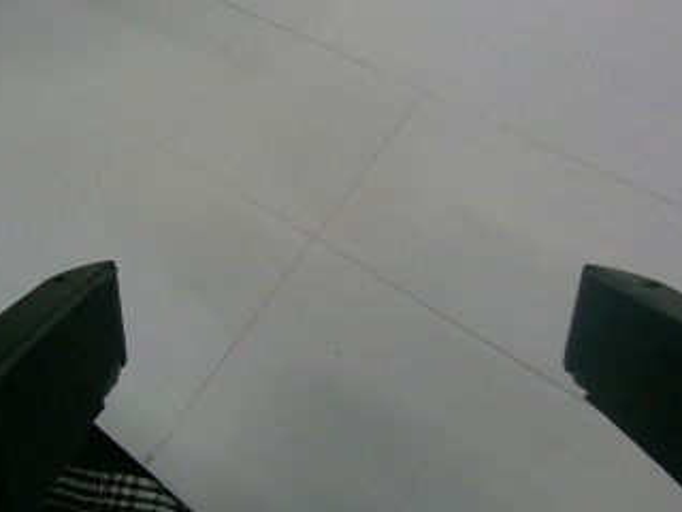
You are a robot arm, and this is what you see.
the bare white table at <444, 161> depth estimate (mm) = 213
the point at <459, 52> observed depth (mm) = 238
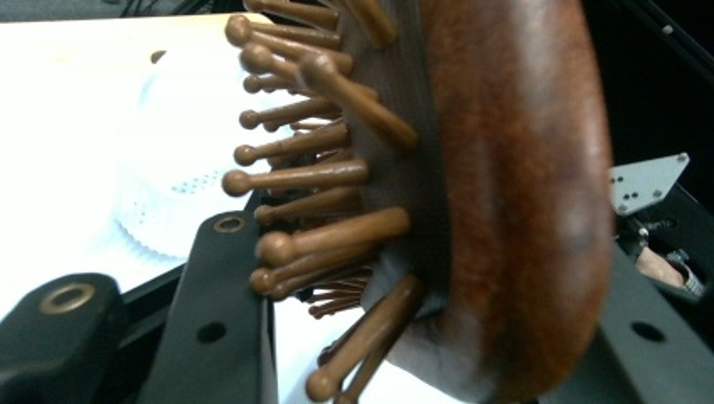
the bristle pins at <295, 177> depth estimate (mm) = 80
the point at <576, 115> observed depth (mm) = 45
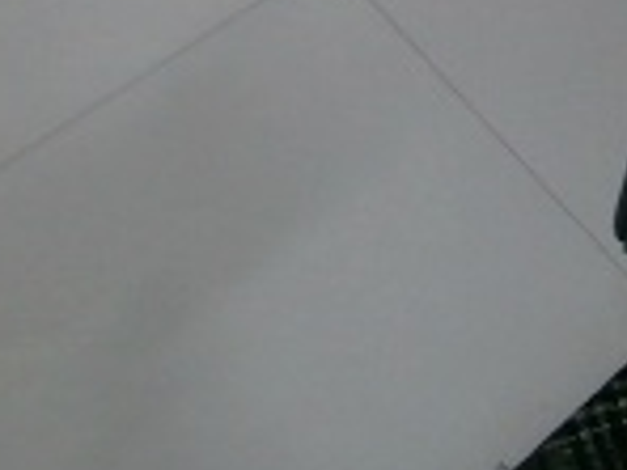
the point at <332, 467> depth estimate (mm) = 184
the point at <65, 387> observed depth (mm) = 174
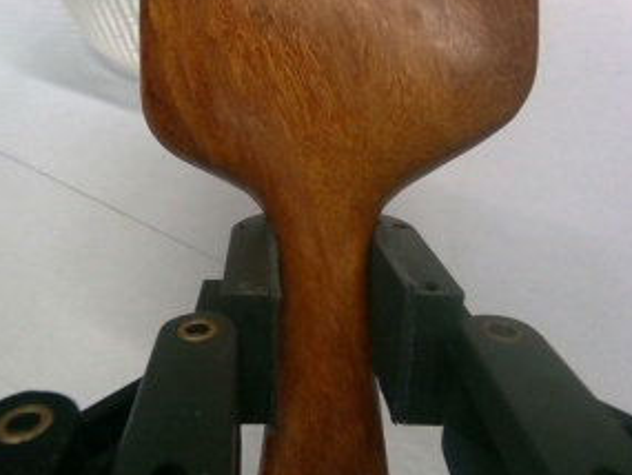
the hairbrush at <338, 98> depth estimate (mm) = 81
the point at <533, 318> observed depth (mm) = 207
